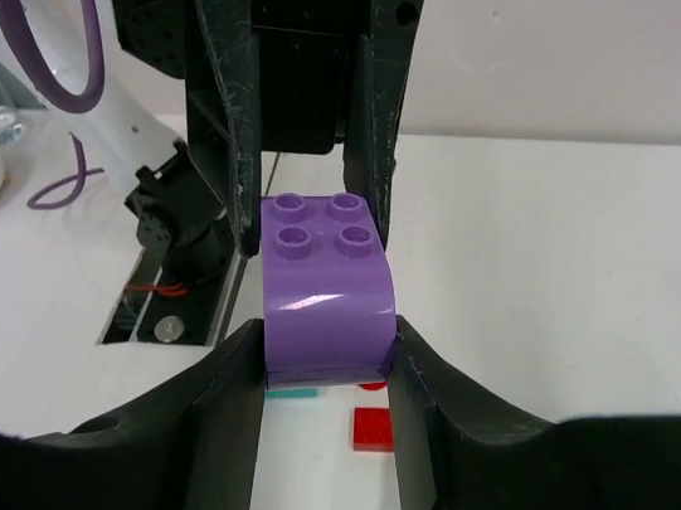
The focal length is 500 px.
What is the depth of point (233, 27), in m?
0.152
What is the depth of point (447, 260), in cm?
55.8
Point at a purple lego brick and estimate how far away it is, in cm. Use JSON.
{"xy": [327, 292], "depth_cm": 12.2}
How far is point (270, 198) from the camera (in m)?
0.150
